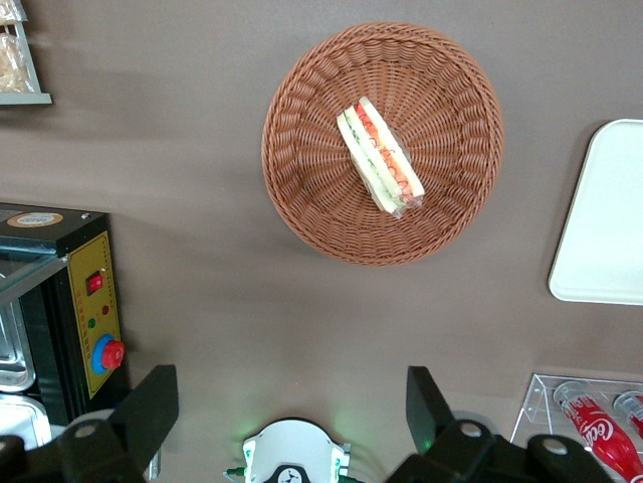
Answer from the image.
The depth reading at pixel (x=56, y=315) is 48.6 cm.
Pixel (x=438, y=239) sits 51.2 cm from the camera.
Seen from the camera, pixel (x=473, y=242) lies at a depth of 57.1 cm.
